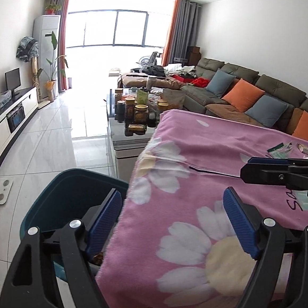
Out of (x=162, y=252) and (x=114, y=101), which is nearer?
(x=162, y=252)

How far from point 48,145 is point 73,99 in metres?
1.492

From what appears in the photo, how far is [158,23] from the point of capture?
354.3 cm

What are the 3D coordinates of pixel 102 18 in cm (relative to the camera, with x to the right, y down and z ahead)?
(-152.2, -356.0, 307.7)

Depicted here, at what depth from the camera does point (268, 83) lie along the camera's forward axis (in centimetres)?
142.9

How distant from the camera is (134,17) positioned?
330.2 centimetres

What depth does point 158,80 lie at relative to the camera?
224.2cm

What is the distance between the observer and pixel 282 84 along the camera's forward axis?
1271 mm

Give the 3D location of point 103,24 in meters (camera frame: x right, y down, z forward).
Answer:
(-1.496, -3.429, 3.231)

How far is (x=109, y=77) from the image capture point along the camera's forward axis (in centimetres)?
396.5

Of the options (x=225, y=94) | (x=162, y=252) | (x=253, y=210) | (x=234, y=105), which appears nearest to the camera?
(x=253, y=210)

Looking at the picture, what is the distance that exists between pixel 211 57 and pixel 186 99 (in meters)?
1.411

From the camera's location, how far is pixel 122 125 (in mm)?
1037

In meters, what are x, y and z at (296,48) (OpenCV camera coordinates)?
(1.604, -1.215, 1.024)

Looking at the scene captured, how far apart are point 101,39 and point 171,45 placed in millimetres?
2074

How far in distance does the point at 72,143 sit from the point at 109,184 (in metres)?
1.451

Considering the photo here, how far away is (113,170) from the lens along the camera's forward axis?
4.243 feet

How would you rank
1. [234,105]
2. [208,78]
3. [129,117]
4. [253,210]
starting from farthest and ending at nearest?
[208,78] → [234,105] → [129,117] → [253,210]

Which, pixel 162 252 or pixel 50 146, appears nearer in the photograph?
pixel 162 252

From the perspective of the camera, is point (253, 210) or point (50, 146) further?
point (50, 146)

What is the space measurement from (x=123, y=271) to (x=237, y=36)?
2979 millimetres

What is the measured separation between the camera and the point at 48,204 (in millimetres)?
239

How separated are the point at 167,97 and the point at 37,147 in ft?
4.582
